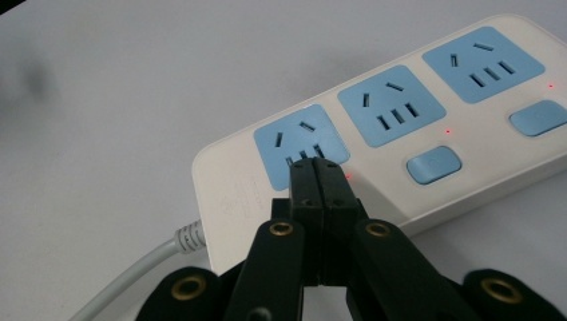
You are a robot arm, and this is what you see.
Report the depth value at the spot at 376,131. (Unit: centimeters) Answer in a sentence.
=> Measured from the camera, the spot at 376,131 is 11.8cm away.
What's the distance from my viewpoint to the spot at 108,277, in centimeters? Answer in a sentence.
=> The depth of the spot at 108,277 is 15.1cm.
Estimate the camera's range to the spot at 241,222. (Unit: centimeters) Answer in a sentence.
=> Relative to the camera, the spot at 241,222 sits at a depth of 11.4cm.
